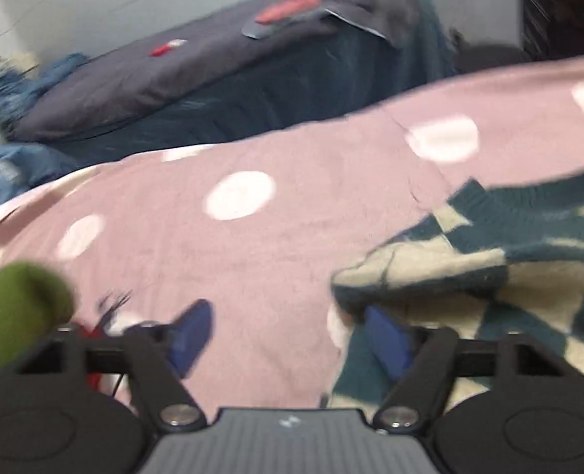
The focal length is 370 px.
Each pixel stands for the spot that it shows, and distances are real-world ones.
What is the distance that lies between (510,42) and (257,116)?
1.020 metres

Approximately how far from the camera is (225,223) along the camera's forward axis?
0.330 meters

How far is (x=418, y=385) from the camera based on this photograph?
2.78 inches

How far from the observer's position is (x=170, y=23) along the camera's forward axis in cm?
139.8

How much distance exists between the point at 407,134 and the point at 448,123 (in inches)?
1.74

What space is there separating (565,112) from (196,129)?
82.7cm

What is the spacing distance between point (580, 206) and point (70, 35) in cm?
220.7

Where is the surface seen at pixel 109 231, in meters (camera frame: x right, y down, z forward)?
(-0.199, -0.004, 0.371)

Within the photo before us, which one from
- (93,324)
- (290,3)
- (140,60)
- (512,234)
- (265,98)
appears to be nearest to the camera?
(512,234)

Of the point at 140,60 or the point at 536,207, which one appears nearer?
the point at 536,207

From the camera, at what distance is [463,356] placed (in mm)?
85

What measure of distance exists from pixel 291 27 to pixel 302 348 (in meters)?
0.652

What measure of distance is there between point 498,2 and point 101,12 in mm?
1761

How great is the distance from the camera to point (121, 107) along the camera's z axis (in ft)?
3.013

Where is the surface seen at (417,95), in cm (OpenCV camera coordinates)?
(14.7, -16.3, 39.3)

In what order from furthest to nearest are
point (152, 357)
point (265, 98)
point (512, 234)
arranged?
point (265, 98)
point (512, 234)
point (152, 357)

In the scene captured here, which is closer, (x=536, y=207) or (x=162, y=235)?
(x=536, y=207)

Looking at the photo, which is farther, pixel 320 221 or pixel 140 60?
pixel 140 60

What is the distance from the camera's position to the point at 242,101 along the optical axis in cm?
82.2

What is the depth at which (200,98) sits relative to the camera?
840mm

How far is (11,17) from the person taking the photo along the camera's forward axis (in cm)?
148.5

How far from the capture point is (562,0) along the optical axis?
23.69 inches

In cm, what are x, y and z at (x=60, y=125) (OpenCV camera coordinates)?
(-77.3, -36.5, 102.4)
